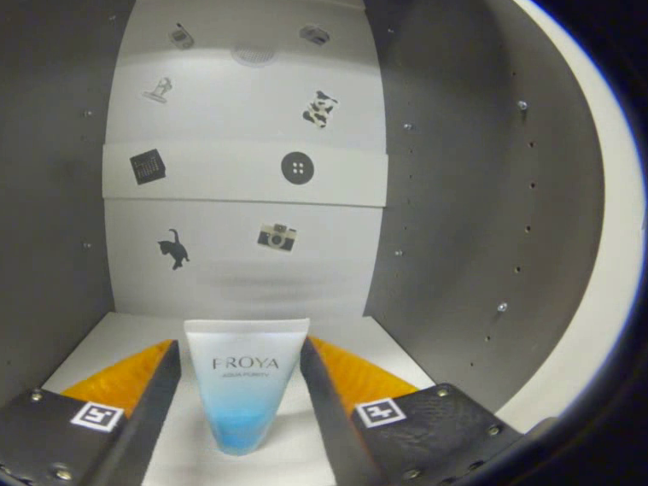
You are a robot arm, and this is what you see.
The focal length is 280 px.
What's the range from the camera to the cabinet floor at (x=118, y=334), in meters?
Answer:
about 0.221 m
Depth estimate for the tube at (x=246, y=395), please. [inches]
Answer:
about 4.7 in
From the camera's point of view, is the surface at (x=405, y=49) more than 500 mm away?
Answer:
no
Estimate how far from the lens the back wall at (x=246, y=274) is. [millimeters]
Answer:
about 326 mm
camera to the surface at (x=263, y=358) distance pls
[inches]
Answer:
about 4.8 in
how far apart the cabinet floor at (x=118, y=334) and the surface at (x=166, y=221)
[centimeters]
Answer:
about 16.0 cm
